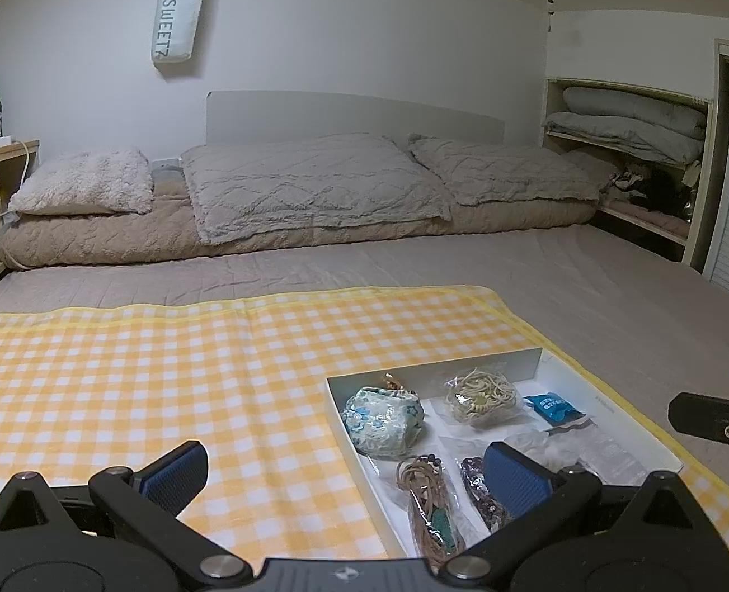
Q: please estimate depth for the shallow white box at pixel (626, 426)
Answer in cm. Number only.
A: 39.7
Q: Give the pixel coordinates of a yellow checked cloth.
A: (123, 376)
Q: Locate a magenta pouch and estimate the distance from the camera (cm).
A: not in frame
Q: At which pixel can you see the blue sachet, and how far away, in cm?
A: (554, 408), 45.9 cm
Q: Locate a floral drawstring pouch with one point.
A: (384, 421)
